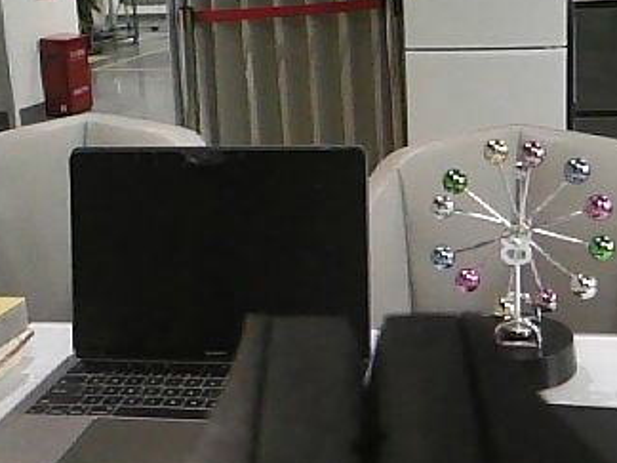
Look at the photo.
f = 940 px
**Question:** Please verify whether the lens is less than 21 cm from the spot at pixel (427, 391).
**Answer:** Yes.

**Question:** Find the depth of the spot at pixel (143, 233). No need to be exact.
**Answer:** 93 cm.

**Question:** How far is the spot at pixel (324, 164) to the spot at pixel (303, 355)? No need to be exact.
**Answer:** 78 cm.

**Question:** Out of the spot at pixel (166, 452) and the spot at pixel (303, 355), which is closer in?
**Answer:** The spot at pixel (303, 355).

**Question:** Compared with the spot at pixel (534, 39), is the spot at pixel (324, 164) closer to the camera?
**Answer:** Yes.

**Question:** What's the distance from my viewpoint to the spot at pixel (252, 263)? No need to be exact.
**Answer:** 91 cm.

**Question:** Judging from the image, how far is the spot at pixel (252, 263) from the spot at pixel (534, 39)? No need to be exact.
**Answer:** 263 cm.

